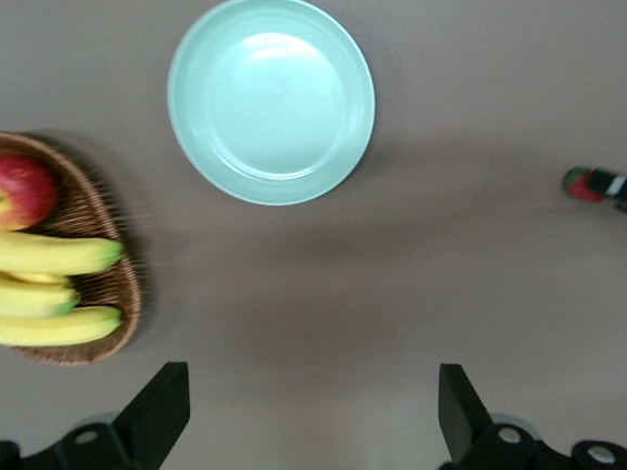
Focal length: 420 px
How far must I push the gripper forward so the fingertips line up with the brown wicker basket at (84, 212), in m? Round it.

0.30

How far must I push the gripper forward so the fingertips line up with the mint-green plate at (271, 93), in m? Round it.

0.27

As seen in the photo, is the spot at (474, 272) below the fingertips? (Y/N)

N

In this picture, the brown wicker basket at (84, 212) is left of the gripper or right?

left

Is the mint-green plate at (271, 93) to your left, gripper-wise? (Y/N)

Y

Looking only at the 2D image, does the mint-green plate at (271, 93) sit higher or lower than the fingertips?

higher

